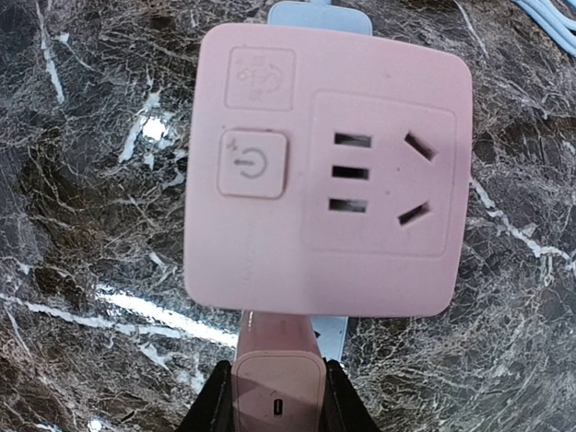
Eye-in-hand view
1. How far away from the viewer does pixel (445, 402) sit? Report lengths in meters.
around 0.163 meters
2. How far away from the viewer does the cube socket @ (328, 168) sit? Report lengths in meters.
around 0.058 meters
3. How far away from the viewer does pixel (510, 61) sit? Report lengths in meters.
around 0.143 meters
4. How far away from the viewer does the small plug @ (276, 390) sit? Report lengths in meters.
around 0.080 meters
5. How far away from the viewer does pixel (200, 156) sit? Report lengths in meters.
around 0.058 meters
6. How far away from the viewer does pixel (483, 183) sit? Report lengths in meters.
around 0.149 meters
